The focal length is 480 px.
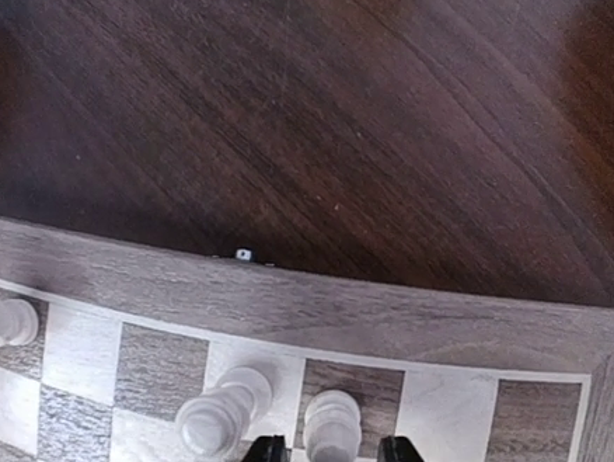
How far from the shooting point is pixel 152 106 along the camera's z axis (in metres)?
0.18

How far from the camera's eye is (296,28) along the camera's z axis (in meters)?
0.18

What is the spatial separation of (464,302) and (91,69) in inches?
7.05

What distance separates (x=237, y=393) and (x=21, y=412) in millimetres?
95

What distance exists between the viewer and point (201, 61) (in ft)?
0.61

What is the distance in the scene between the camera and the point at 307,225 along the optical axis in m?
0.17

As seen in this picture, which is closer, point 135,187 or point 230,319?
point 230,319

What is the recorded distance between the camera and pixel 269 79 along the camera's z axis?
0.18 metres

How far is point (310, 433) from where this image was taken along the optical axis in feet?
0.36

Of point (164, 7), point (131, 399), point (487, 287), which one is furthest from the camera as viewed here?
point (164, 7)

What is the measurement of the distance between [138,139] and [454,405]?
0.502ft

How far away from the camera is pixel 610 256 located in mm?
162

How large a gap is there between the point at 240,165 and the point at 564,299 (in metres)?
0.13

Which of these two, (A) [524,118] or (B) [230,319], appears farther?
(A) [524,118]

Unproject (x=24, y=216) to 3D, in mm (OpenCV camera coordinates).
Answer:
(-123, -5, 183)

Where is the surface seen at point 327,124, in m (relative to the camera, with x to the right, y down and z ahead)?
(0.008, -0.040, 0.177)

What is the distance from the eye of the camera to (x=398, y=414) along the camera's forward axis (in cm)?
13.8

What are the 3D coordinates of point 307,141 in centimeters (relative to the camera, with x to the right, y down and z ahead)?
(0.0, -3.4, 17.7)

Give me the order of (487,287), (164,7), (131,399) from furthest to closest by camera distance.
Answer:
(164,7) > (487,287) > (131,399)

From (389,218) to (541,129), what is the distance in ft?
0.24

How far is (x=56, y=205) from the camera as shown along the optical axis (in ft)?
0.60

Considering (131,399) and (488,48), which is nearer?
(131,399)

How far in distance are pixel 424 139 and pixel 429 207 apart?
0.03 m
